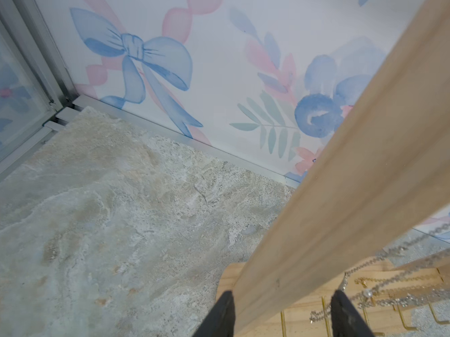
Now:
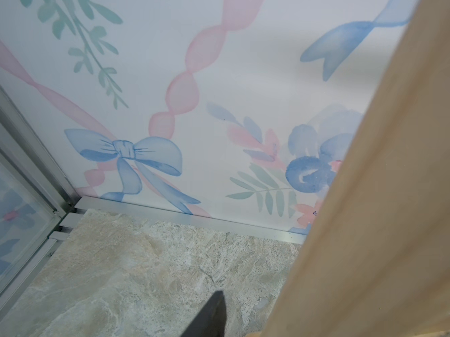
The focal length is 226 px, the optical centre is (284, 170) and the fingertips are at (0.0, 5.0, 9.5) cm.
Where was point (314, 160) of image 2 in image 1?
[327, 100]
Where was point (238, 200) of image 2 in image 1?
[241, 131]
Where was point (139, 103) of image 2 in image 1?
out of view
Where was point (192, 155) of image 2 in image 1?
[203, 68]
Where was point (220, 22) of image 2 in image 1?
out of view
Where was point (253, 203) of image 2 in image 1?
[255, 138]
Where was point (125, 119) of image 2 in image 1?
[138, 8]
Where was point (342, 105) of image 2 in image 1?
[370, 39]
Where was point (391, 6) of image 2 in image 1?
out of view
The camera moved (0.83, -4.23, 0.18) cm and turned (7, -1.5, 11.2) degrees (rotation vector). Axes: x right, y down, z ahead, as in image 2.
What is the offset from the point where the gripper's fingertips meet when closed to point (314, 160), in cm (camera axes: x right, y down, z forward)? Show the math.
Same point in image 1: (327, 100)
Lens distortion: small, but non-square pixels can throw off triangulation
Estimated depth ≈ 27.2 cm
Right of the camera = (x − centre x) × depth / focal length = (314 − 284) × 27.2 / 226 = 3.6 cm
Down from the camera = (y − centre y) × depth / focal length = (160 − 170) × 27.2 / 226 = -1.2 cm
From the fingertips = (right, down, depth) − fingertips = (3.6, -1.2, 27.2) − (0.0, 5.0, 9.5) = (3.6, -6.2, 17.7) cm
If I closed now, would that point be between the fingertips? no
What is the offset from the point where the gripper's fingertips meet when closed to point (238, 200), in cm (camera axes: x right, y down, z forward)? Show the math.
Same point in image 1: (241, 131)
Lens distortion: small, but non-square pixels can throw off triangulation
Estimated depth ≈ 33.5 cm
Right of the camera ≈ -6.9 cm
Down from the camera ≈ 4.1 cm
From the fingertips = (right, down, depth) − fingertips = (-6.9, 4.1, 33.5) − (0.0, 5.0, 9.5) = (-6.9, -0.9, 24.0) cm
If I closed now, would that point be between the fingertips? no
